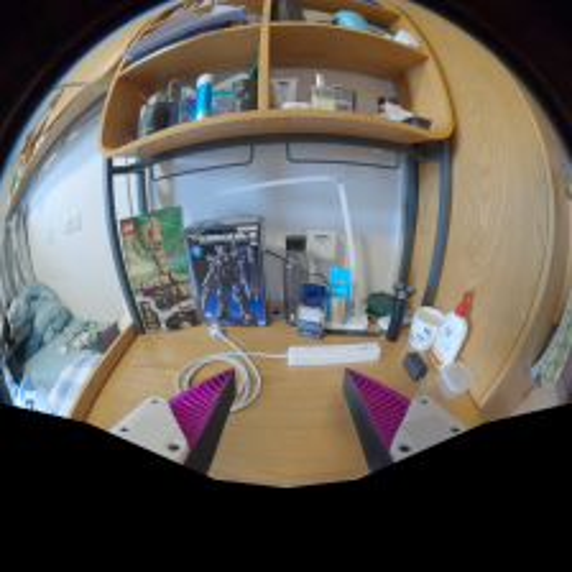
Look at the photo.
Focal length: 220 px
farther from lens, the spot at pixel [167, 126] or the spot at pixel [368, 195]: The spot at pixel [368, 195].
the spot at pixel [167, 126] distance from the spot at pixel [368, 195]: 61.4 cm.
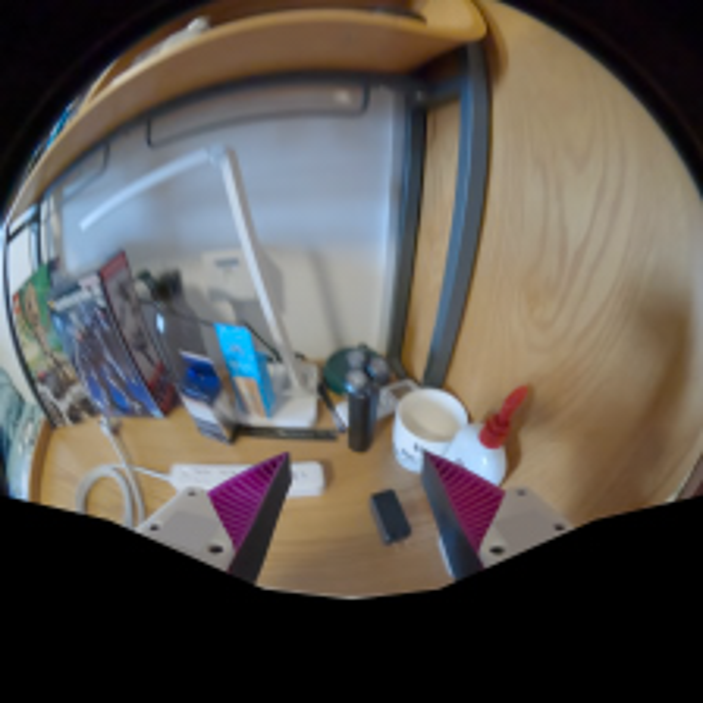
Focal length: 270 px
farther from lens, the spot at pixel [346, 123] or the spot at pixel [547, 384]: The spot at pixel [346, 123].
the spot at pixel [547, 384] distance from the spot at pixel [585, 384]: 4.6 cm.
